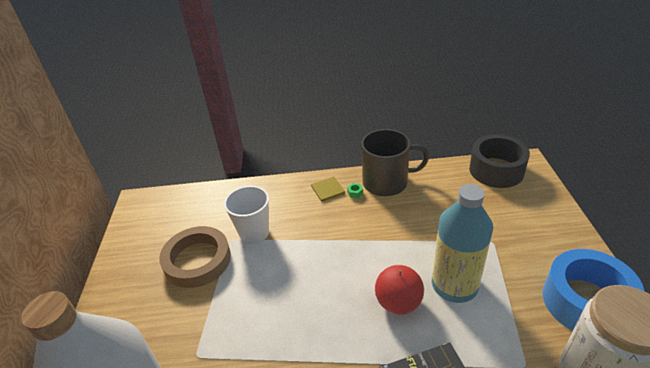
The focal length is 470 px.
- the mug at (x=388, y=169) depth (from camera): 80.5 cm
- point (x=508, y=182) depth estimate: 83.4 cm
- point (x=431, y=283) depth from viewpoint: 69.4 cm
